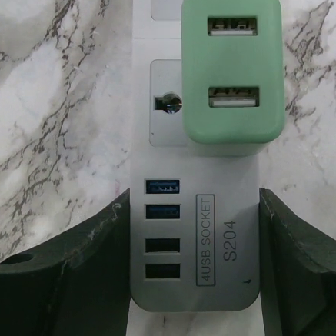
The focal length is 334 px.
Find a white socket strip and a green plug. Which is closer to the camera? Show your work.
White socket strip: pixel (194, 262), depth ≈ 12.2 cm
Green plug: pixel (233, 75), depth ≈ 9.4 cm
Depths: 9.4 < 12.2
Answer: green plug
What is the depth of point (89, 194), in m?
0.15
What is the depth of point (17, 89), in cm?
15.1
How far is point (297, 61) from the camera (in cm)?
17.5
